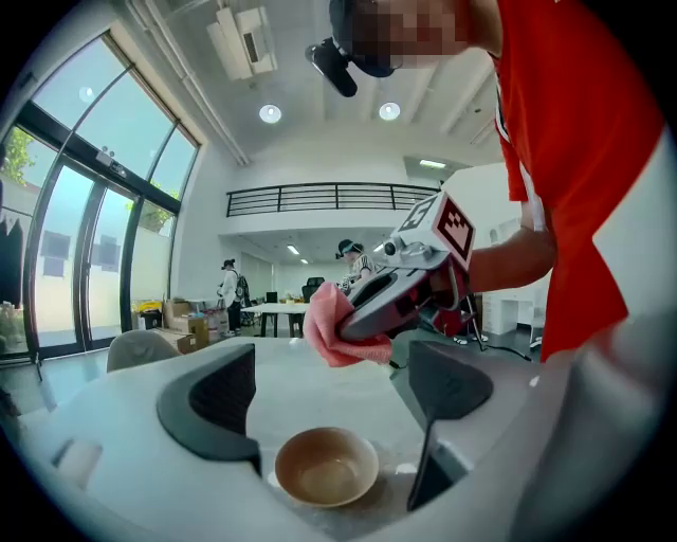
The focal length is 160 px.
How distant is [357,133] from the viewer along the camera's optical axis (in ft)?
12.423

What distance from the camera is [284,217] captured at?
3.528 metres

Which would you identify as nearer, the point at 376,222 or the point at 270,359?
the point at 270,359

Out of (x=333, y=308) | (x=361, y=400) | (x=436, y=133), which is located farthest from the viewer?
(x=436, y=133)

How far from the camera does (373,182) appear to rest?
369.1 cm

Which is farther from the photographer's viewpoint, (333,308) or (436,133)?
(436,133)

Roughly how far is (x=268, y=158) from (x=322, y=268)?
3833 millimetres

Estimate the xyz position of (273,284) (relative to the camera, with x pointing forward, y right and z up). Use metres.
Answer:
(5.629, -2.260, -0.562)

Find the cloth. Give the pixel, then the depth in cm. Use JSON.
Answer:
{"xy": [329, 330], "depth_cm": 13.5}

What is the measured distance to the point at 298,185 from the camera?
3.625m

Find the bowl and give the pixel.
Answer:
(326,466)

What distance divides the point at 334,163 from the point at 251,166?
2323 millimetres

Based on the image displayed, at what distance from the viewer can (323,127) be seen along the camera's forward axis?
3759 mm

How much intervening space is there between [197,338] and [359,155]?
5.351 m

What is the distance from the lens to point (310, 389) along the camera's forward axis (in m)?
0.335

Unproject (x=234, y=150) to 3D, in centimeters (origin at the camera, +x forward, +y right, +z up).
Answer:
(323.7, -266.0, 312.3)

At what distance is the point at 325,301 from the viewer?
139 mm

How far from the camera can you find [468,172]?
9.038ft

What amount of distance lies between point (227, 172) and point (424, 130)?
19.296 ft
